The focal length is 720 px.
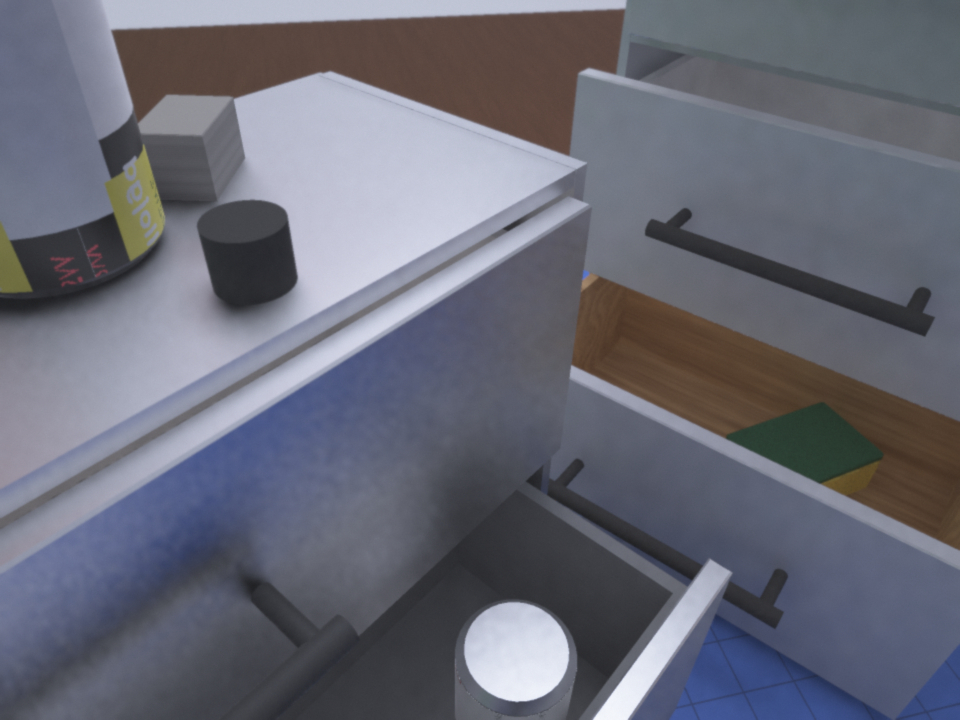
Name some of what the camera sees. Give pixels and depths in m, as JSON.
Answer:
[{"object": "cylinder", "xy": [248, 251], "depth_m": 0.204}]

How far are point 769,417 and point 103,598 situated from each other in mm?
557

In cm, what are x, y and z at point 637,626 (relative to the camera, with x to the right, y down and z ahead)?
(8.5, 14.4, 39.3)

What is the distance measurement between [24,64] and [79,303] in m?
0.067

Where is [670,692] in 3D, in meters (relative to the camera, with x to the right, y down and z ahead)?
(0.094, 0.165, 0.359)

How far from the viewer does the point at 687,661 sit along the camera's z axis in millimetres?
357

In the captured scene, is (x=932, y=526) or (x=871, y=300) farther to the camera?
(x=932, y=526)

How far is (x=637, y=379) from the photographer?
0.655m

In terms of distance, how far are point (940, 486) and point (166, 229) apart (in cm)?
58.2

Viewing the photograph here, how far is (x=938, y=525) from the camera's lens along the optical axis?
1.758 ft

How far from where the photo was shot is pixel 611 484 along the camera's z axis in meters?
0.477

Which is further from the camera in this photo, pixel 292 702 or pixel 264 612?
pixel 264 612

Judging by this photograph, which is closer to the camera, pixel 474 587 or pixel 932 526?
pixel 474 587

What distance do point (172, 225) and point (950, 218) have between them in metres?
0.361

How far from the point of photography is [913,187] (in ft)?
1.202

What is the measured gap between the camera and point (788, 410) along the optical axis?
0.616 metres

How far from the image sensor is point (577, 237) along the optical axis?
0.291 m

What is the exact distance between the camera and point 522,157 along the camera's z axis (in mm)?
299
